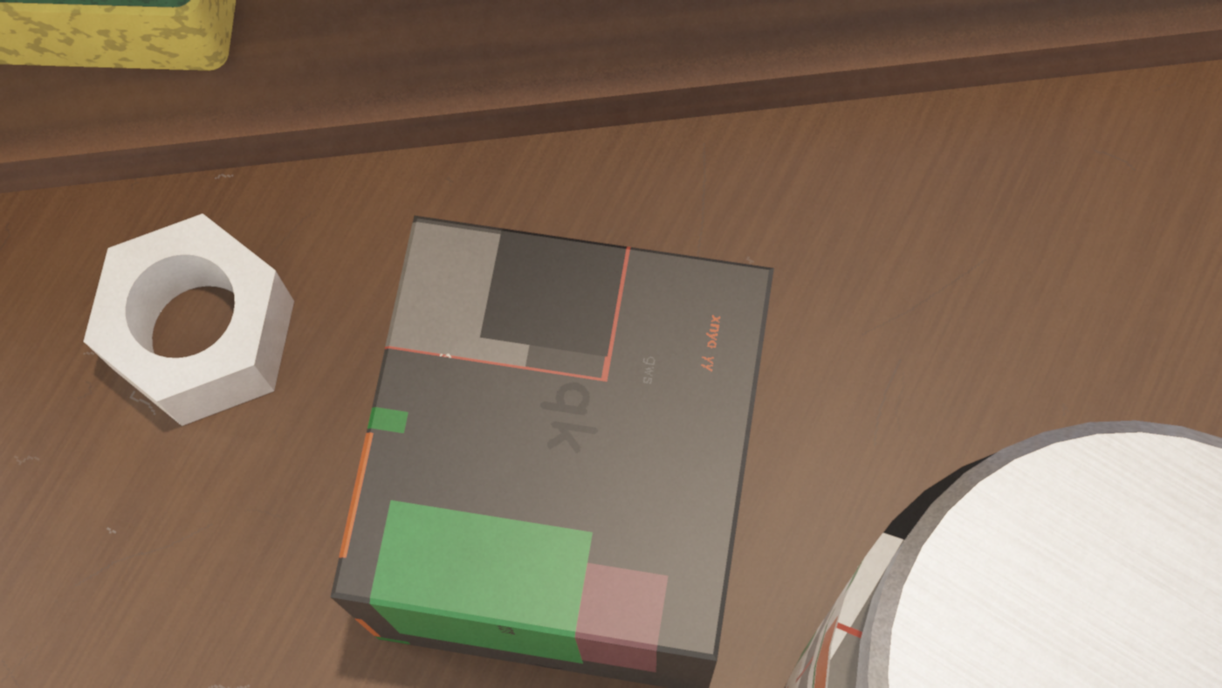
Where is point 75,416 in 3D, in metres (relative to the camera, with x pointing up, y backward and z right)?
(-0.014, -0.312, -0.103)

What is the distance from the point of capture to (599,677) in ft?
0.966

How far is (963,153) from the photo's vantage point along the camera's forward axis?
325 mm

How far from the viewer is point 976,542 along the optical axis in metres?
0.183

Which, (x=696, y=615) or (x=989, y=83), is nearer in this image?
(x=696, y=615)

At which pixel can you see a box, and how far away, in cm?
[557,453], 25.8 cm

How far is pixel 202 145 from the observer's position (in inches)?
12.48

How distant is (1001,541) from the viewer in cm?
18.3

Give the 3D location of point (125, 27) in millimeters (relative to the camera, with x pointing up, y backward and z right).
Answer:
(59, -303, -90)

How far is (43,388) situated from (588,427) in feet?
0.392

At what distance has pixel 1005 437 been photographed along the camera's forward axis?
0.307m

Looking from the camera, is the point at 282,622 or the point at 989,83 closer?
the point at 282,622

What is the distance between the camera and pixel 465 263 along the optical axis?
10.56 inches

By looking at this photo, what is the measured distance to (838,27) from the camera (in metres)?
0.320

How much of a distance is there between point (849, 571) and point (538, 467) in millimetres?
73

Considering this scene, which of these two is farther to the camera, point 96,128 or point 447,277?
point 96,128

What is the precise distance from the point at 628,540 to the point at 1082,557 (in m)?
0.087
